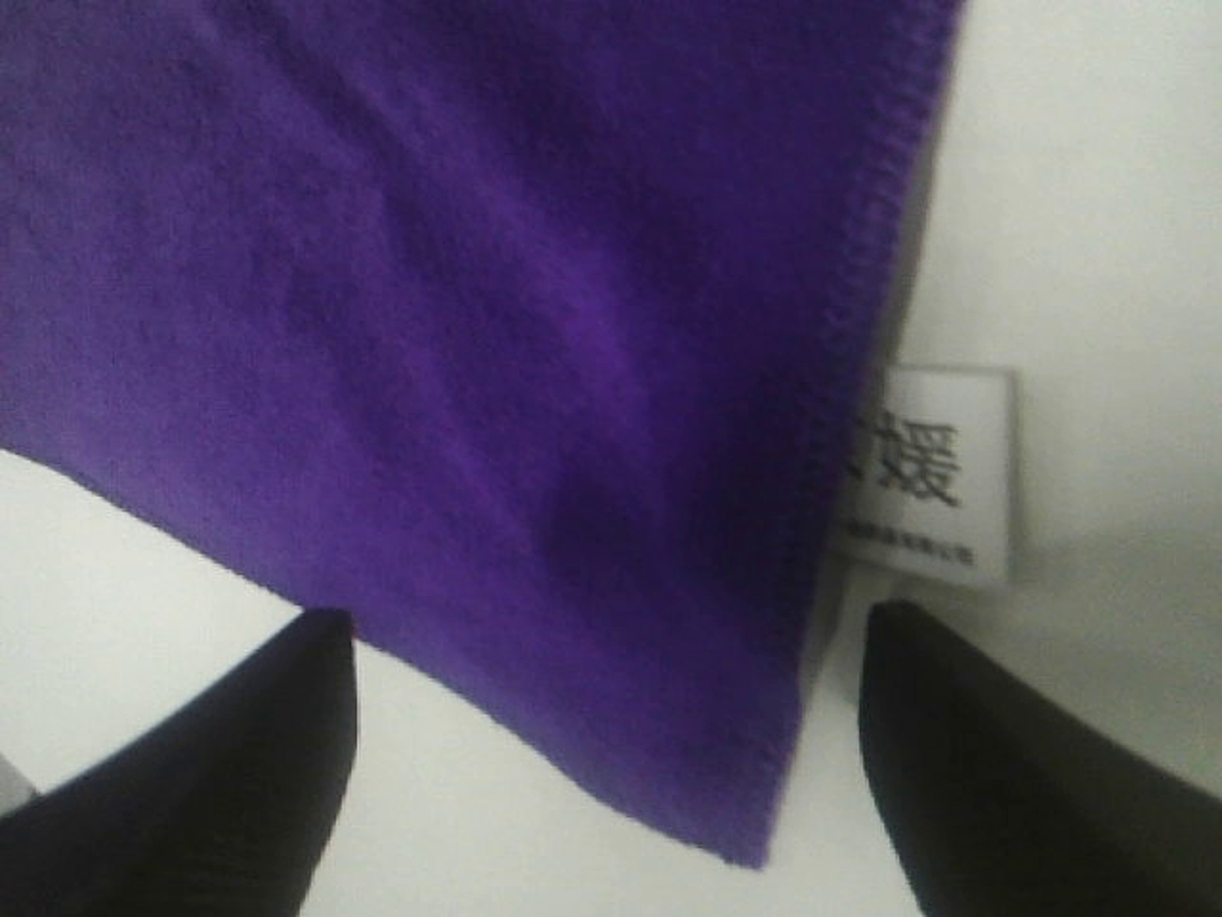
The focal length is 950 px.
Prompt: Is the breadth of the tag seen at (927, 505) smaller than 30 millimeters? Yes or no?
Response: yes

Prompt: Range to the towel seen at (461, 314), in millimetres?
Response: It's 123 millimeters away.

